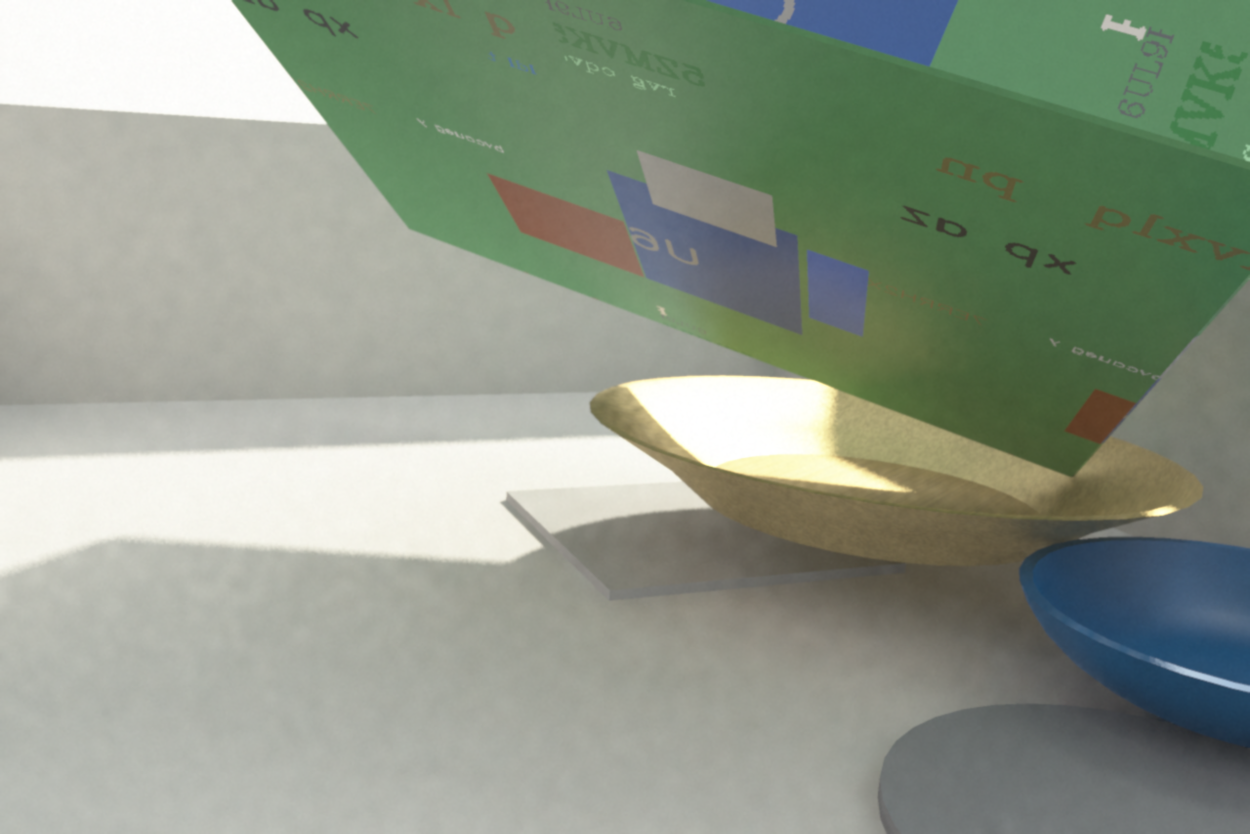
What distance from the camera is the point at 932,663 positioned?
28.2cm

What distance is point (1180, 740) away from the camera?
0.792 ft

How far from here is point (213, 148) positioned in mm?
484

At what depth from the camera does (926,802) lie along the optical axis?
0.695ft

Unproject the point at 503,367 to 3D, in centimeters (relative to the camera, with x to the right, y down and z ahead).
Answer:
(-5.6, -2.3, 55.2)

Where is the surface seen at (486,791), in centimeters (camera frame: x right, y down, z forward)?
(-2.5, 6.7, 21.4)

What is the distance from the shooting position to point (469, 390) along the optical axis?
1.798 ft

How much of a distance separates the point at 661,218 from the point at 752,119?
0.235ft

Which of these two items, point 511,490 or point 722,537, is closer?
point 722,537

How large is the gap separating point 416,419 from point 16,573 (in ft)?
0.680

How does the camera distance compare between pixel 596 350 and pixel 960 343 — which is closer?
pixel 960 343

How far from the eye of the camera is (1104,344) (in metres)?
0.258

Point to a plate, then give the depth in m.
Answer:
(879, 468), 0.378 m

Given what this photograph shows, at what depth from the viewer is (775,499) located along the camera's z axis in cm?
27.9

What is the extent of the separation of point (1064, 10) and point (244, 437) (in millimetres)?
344

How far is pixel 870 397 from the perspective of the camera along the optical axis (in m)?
0.367

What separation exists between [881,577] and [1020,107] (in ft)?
0.580

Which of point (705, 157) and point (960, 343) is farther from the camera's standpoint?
point (960, 343)
